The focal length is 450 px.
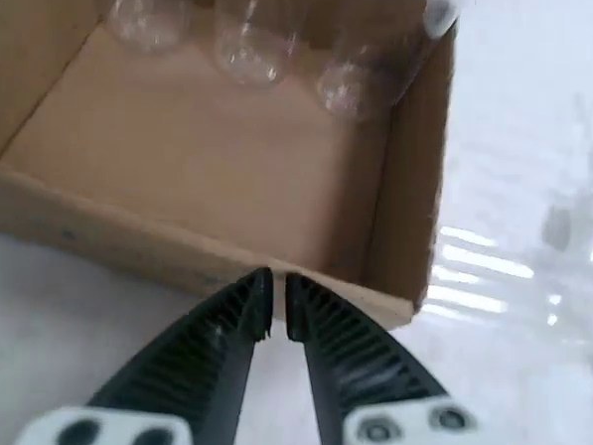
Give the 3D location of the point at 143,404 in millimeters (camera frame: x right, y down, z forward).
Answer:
(-28, 33, 82)

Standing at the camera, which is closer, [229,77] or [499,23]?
[229,77]

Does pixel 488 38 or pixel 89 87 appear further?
pixel 488 38

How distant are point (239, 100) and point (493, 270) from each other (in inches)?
5.69

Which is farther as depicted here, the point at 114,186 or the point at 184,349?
the point at 114,186

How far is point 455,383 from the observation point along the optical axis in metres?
0.183

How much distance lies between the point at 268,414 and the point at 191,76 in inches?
6.02

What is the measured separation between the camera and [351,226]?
202 millimetres

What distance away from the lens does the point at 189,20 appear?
22.2 centimetres

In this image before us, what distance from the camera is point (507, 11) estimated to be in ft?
0.978

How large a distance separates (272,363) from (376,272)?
5.4 centimetres

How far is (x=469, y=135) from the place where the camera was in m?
0.242

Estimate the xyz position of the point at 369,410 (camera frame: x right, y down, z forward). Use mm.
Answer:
(13, 32, 77)

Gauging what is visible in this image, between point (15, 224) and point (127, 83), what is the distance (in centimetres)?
8.1

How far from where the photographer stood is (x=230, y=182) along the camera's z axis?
198 millimetres

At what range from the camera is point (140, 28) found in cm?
21.4

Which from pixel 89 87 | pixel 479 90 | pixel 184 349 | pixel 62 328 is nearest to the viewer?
pixel 184 349

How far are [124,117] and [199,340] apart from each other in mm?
131

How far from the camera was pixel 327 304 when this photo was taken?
113 mm

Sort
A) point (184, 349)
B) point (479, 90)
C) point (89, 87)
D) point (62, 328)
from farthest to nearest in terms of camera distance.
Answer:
point (479, 90) > point (89, 87) > point (62, 328) > point (184, 349)

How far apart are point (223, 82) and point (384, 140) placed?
0.085 m

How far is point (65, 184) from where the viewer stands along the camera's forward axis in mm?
178

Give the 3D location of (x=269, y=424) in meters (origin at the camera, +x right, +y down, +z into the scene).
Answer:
(-0.010, 0.074, 0.165)
